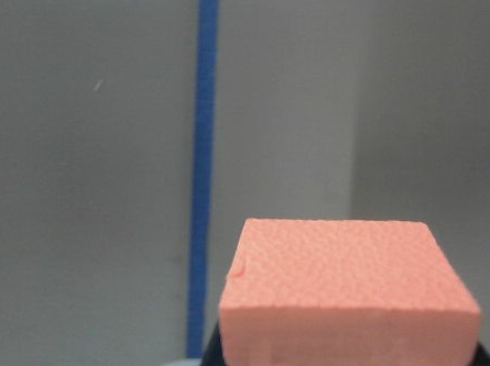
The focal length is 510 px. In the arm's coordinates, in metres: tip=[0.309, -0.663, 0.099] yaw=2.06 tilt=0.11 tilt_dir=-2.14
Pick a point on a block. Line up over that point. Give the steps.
Block: pixel (345, 312)
Spot straight below the gripper: (336, 330)
Offset right in the picture ≈ 0.002 m
Offset up in the picture ≈ 0.021 m
Picture right, in the arm's axes = (cos(yaw), sin(yaw)) = (cos(2.06), sin(2.06)) = (-0.470, 0.883)
Picture up, in the arm's axes = (-sin(yaw), cos(yaw)) = (-0.883, -0.470)
Move = offset right · picture right + offset up · picture up = 0.002 · (-0.470, 0.883) + 0.021 · (-0.883, -0.470) = (-0.019, -0.008) m
Target = tip + move = (0.309, -0.663) + (-0.019, -0.008) = (0.290, -0.671) m
Distance to move = √((-0.019)² + (-0.008)²) = 0.021 m
Already lined up (within 0.02 m)? 0.021 ≥ 0.02, so no
